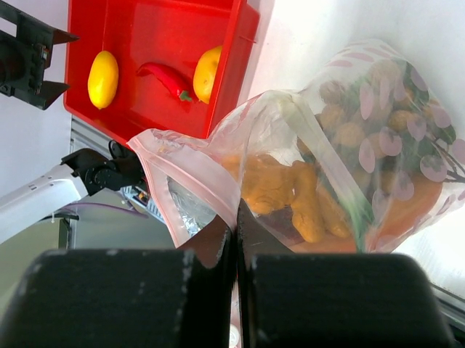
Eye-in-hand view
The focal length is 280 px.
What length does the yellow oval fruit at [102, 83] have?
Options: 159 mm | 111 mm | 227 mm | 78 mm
111 mm
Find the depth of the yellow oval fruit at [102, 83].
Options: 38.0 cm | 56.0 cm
56.0 cm
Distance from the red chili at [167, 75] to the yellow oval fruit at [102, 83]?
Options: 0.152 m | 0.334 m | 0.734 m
0.152 m
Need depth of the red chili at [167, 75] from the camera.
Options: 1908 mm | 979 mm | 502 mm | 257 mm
502 mm
